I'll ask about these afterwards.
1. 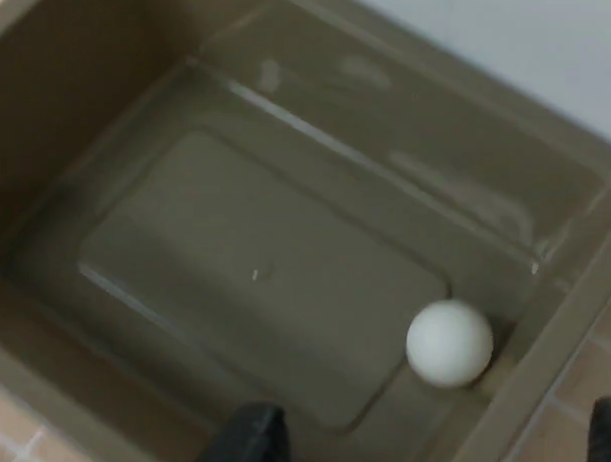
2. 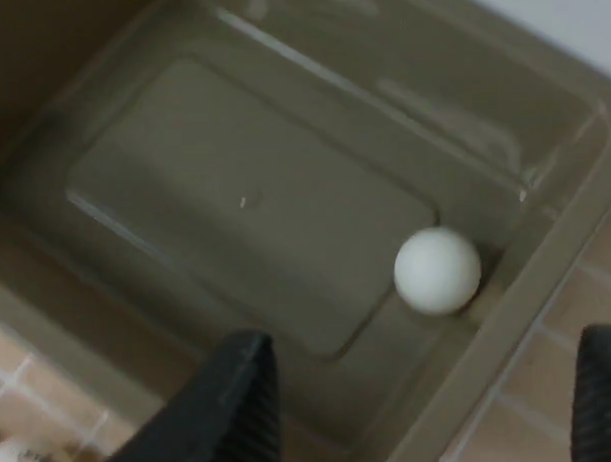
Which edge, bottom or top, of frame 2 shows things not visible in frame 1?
Bottom
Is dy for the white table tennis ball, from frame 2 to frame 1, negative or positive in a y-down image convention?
Positive
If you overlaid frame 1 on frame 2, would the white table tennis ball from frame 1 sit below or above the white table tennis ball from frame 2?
Below
